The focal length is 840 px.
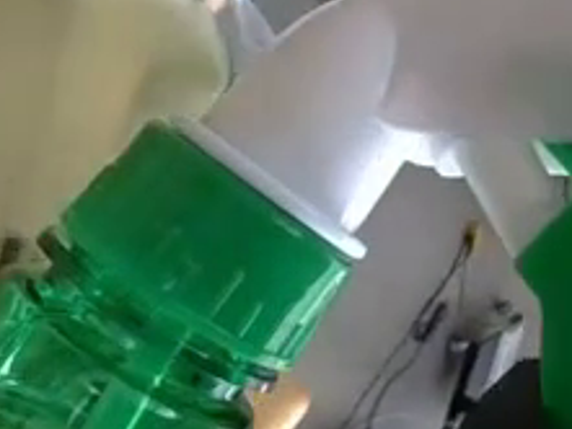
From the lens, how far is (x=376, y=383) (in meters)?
3.039

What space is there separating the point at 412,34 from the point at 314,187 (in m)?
0.021

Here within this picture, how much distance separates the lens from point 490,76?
9.5 centimetres

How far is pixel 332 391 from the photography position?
9.060ft

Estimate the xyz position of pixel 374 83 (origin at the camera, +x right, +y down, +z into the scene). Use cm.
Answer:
(1.0, -1.5, 9.8)

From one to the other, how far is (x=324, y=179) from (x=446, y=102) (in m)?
0.017

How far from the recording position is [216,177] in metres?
0.099

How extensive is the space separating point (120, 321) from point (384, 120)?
37 mm

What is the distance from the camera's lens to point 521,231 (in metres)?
0.093

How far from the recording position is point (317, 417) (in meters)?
2.752

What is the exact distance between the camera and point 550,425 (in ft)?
0.267

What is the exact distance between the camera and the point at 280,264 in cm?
9.9

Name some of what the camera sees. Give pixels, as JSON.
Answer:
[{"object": "green spray bottle", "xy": [63, 427]}]

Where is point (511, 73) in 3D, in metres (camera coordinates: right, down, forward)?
(0.026, -0.016, 0.094)
